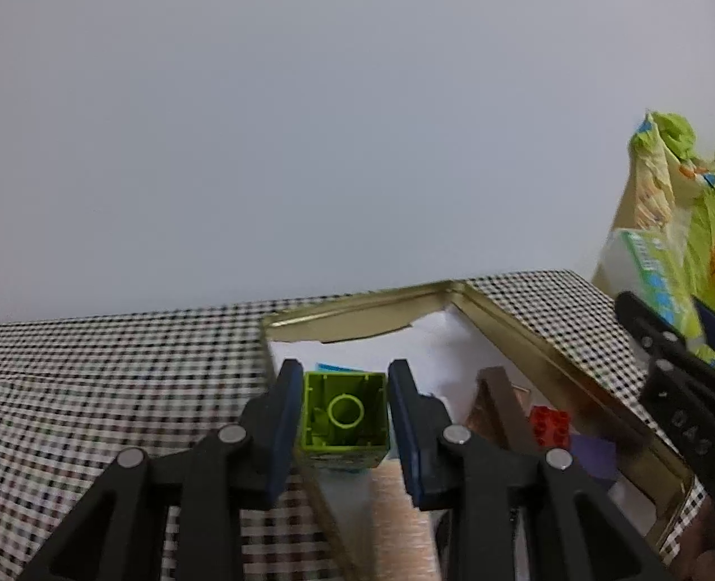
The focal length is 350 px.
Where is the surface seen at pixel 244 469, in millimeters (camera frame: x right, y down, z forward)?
(-25, 41, 67)

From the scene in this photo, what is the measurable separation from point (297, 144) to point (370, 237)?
0.425ft

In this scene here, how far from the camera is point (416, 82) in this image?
0.987 feet

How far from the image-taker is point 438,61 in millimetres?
293

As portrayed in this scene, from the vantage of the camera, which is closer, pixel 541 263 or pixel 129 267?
pixel 129 267

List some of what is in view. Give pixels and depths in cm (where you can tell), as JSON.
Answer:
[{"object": "gold tin", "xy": [581, 395], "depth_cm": 20.5}, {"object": "green brick", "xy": [345, 419]}, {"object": "checked cloth", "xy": [74, 382], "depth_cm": 21.9}]

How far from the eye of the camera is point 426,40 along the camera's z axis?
278mm

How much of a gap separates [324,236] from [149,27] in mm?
289

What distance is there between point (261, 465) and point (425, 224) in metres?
0.353

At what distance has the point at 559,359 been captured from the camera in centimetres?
22.4

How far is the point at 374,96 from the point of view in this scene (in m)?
0.299

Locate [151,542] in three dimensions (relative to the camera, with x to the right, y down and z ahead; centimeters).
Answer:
(-4.0, 5.1, 4.5)

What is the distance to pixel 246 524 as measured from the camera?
15.2 cm

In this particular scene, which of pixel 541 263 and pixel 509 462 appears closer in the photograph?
pixel 509 462

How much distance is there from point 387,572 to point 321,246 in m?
0.315

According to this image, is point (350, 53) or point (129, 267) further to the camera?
point (129, 267)

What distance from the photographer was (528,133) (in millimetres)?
361

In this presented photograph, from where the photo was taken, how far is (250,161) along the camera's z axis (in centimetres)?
30.0
